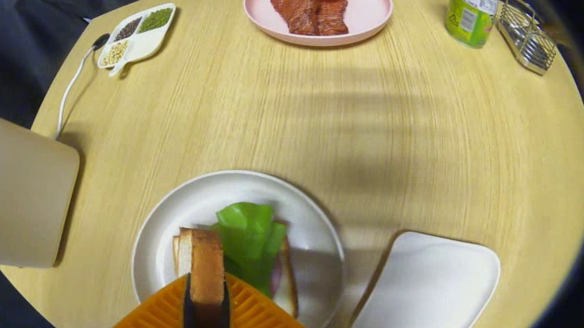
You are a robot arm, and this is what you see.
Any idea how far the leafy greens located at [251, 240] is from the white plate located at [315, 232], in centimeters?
5.4cm.
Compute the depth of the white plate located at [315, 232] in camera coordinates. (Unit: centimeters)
21.3cm.
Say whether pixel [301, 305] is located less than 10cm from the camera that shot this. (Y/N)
N.
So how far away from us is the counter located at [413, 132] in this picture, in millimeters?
241mm.
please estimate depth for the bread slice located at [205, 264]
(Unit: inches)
4.6in.
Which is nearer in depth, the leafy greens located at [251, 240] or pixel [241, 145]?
The leafy greens located at [251, 240].
